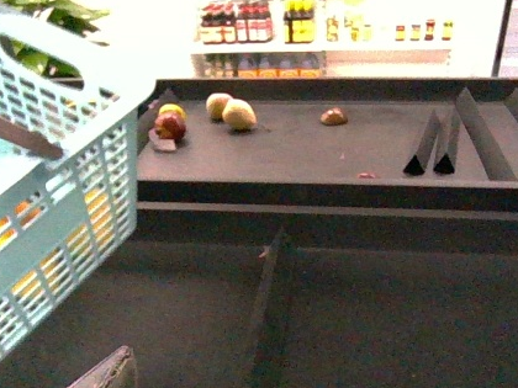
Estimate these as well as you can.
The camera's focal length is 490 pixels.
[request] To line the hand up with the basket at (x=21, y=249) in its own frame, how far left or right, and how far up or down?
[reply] left by 21.0 centimetres, down by 10.3 centimetres
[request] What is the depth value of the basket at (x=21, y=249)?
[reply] 35.6 centimetres
